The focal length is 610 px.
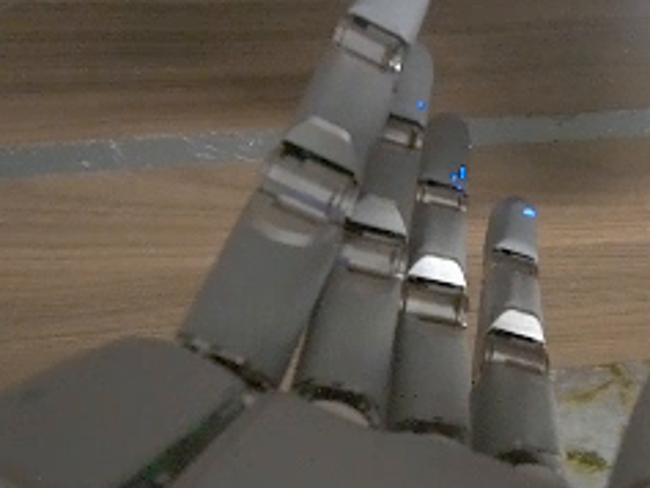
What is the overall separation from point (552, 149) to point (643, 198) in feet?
0.268

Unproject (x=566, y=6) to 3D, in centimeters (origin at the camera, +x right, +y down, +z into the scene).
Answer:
(11.3, -10.3, 27.3)

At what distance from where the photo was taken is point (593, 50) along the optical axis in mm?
287

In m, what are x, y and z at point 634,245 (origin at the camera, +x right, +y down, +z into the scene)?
(0.218, -0.001, 0.393)

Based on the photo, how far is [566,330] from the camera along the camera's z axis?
46.7cm

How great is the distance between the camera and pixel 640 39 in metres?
0.282

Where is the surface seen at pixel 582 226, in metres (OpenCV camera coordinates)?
(0.171, -0.012, 0.379)

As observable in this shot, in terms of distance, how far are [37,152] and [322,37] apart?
0.498 feet

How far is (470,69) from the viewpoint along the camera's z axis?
0.980 feet

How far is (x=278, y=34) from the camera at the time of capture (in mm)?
293

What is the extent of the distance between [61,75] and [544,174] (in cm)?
24.3

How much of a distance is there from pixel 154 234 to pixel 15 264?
82mm

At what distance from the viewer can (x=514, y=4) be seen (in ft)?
0.898

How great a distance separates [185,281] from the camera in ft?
1.377

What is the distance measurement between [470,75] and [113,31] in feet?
0.514

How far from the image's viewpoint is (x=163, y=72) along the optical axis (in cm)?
30.9

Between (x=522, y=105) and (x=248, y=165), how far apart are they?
14.9 centimetres

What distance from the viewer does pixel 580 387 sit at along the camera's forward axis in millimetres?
488
